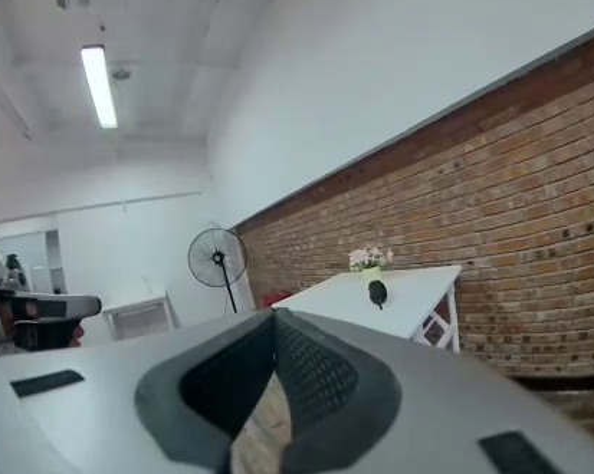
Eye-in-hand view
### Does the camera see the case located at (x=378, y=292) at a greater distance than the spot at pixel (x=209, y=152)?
No

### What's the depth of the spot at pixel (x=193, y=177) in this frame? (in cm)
316.9

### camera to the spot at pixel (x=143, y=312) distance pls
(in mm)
2525

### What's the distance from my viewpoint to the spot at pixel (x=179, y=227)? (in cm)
298.5

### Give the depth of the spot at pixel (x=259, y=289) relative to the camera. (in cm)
303.6

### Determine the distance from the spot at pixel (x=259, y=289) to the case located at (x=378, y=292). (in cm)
239.2

